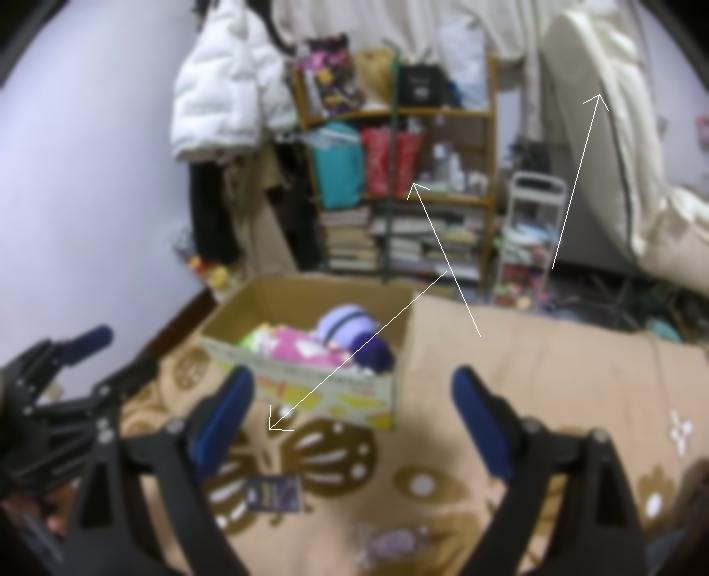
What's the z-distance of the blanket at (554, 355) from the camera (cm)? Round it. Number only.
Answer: 34
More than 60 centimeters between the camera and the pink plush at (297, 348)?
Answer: no
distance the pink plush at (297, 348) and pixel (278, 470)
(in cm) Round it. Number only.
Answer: 15
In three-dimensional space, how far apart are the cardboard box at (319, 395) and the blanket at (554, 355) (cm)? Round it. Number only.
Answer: 36
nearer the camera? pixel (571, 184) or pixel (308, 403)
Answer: pixel (308, 403)
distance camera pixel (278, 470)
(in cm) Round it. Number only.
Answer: 27
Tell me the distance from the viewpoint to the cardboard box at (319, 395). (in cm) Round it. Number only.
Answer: 28
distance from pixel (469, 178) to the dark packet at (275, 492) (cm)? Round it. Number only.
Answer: 109
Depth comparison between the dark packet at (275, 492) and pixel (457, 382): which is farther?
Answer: dark packet at (275, 492)
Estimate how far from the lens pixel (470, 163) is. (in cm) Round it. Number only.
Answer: 98
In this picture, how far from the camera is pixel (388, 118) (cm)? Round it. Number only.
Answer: 82
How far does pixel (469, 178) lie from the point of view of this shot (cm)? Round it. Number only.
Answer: 91
